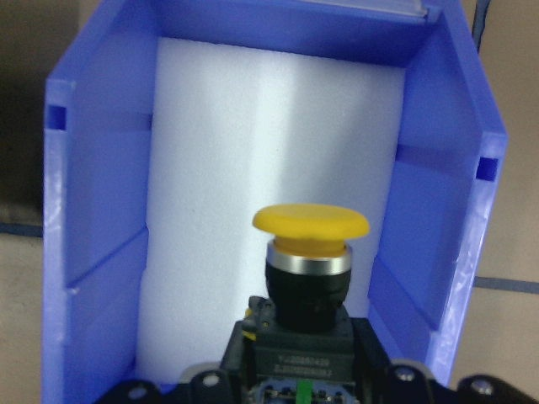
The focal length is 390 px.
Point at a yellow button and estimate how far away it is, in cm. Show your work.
Position in the image: (307, 229)
Opposite edges: (263, 230), (369, 230)
Size in the image = 369 - 263 = 106 px
Real size ≈ 3.9 cm
Depth = focal length * real size / size in the image = 390 * 3.9 / 106 = 14.3 cm
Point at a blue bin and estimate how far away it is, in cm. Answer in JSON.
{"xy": [99, 86], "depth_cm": 19.2}
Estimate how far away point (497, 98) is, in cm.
29.9
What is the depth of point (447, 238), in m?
0.195
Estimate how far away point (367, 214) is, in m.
0.285
